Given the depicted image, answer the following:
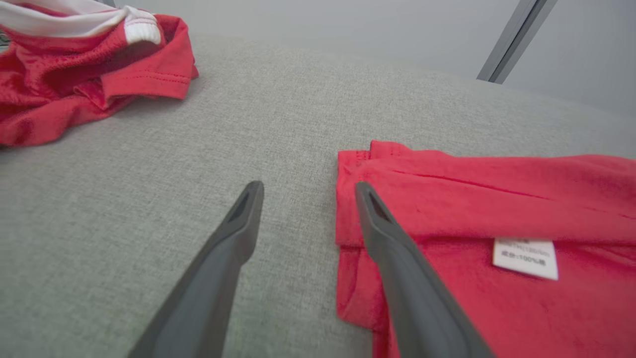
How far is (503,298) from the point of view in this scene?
0.343 ft

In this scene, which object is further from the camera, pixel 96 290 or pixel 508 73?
pixel 508 73

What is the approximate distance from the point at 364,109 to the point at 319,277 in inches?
5.83

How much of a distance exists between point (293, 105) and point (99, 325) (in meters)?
0.18

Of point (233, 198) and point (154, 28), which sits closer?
point (233, 198)

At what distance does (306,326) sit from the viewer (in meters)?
0.10

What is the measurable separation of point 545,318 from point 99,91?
306mm

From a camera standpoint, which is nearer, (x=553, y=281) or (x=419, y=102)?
(x=553, y=281)

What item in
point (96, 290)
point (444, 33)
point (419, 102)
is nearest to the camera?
point (96, 290)

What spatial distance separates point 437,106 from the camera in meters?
0.22

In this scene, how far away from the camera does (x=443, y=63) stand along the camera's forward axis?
55.0cm

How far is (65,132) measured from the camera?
0.17m

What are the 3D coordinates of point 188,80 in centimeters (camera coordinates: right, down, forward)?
(-10.6, -7.5, 19.7)

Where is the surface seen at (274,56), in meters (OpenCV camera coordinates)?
(-0.050, -0.135, 0.283)

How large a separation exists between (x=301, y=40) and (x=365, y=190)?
1.952ft

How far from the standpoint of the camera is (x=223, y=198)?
139 mm

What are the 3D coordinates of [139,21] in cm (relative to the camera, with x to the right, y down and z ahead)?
(-12.7, -10.8, 16.8)

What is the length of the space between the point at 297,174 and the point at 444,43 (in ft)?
1.79

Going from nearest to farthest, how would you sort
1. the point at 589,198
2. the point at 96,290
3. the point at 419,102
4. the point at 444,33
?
the point at 96,290 → the point at 589,198 → the point at 419,102 → the point at 444,33

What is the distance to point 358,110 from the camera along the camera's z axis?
0.686 ft

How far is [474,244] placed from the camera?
0.12 meters

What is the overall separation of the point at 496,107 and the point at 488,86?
0.06 meters

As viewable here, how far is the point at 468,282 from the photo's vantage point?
0.11 meters
